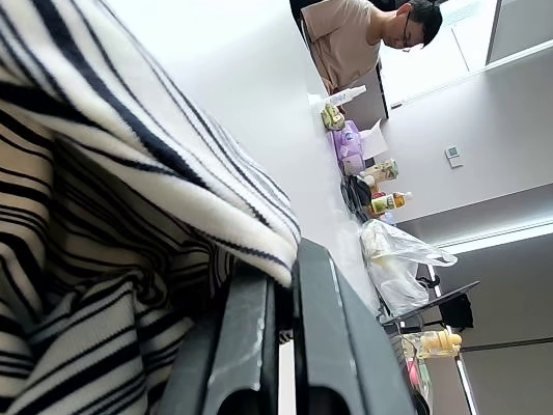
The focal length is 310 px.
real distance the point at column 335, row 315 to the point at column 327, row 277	0.010 m.
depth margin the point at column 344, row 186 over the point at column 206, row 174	0.808 m.
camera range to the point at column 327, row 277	0.067 m.
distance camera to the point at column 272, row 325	0.059 m.
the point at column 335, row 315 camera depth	0.058 m.
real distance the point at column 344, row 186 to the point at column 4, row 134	0.838 m.
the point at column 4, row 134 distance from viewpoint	0.075 m.
